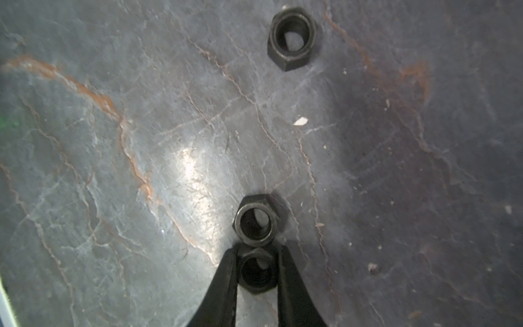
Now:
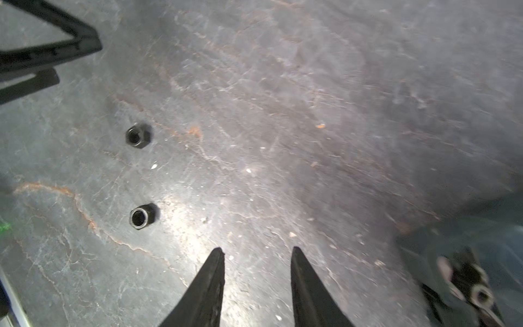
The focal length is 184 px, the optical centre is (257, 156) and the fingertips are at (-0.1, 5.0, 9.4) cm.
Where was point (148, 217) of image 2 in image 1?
[268, 224]
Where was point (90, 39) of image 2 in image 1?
out of view
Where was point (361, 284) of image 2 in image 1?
out of view
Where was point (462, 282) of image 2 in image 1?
out of view
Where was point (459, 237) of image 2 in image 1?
out of view
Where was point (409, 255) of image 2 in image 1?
out of view
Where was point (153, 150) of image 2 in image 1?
[308, 85]
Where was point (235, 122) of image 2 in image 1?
[520, 90]
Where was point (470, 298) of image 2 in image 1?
out of view
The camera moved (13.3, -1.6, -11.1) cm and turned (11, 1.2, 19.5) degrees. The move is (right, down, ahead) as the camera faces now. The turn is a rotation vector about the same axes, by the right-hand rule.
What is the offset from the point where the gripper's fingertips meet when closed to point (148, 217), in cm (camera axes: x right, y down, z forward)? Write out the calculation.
Same point in image 1: (268, 224)
Lens distortion: small
Without the rotation = (268, 224) rotated by (-11, -1.2, -19.5) degrees = (295, 259)
Parallax in x = 295 - 148 = 147 px
Pixels from centre = 295 - 257 = 38 px
Depth = (focal length * move right - pixels from centre * move ahead) / parallax = (184 * 13.3 - 38 * (-11.1)) / 147 = (2447.2 - (-421.8)) / 147 = 2869 / 147 = 19.5 cm
Right of the camera ~ -11.6 cm
Down from the camera ~ 6.1 cm
Offset = (right, down, depth) - fingertips = (-11.6, 6.1, 19.5) - (-0.1, 5.0, 9.4) = (-11.5, 1.1, 10.1) cm
Between the fingers? no
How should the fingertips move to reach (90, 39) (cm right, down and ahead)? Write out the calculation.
Same point in image 1: out of view, so can't triangulate
Estimated depth ~ 13.9 cm
Right of the camera ~ -12.6 cm
Down from the camera ~ -8.3 cm
Offset = (right, down, depth) - fingertips = (-12.6, -8.3, 13.9) - (-0.1, 5.0, 9.4) = (-12.5, -13.3, 4.5) cm
Between the fingers? no
